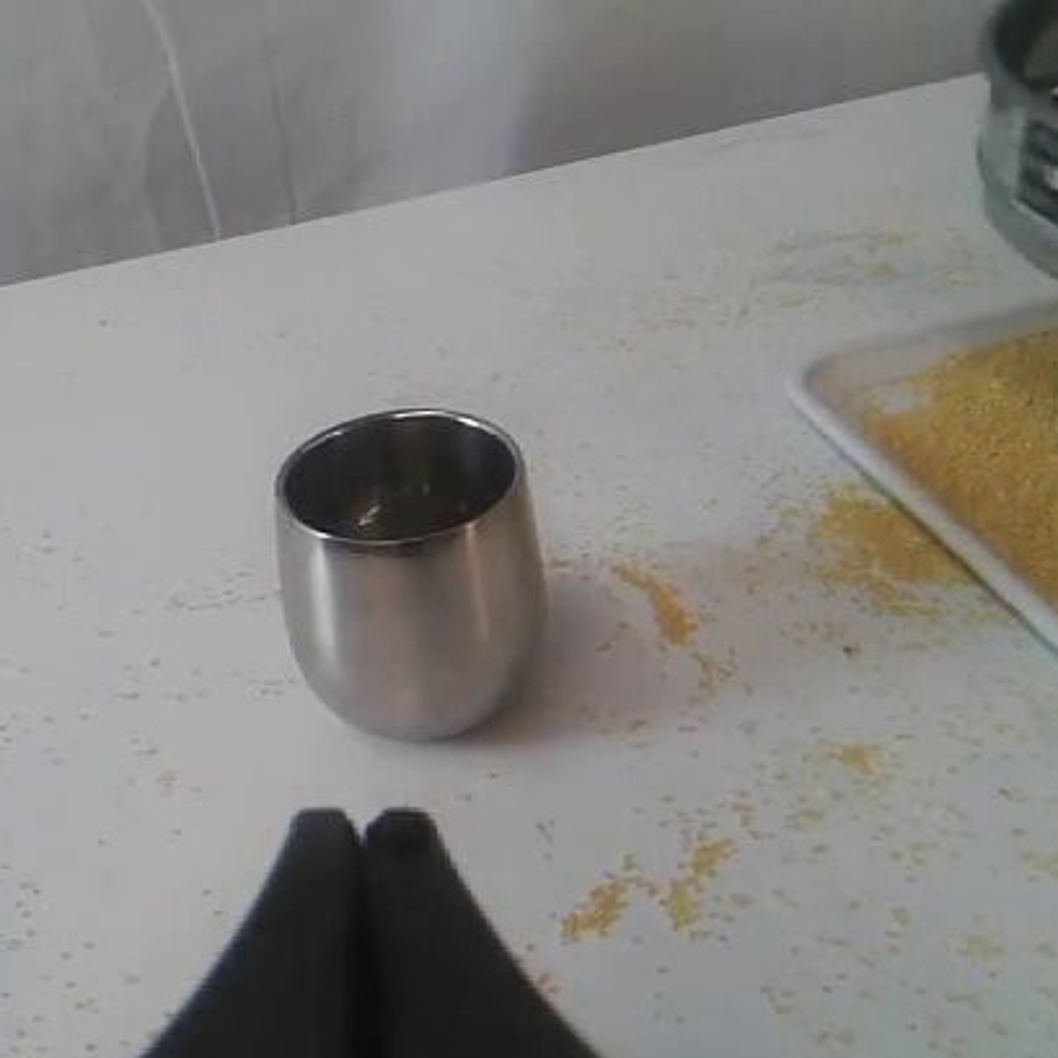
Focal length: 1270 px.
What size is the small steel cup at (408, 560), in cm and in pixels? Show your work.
Real size ≈ 9.1 cm
Edge pixels: (384, 415), (438, 739)
Size in the image = √((438 − 384)² + (739 − 415)²) = 328 px
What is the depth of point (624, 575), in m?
0.405
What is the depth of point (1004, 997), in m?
0.269
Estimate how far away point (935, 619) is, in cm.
37.1
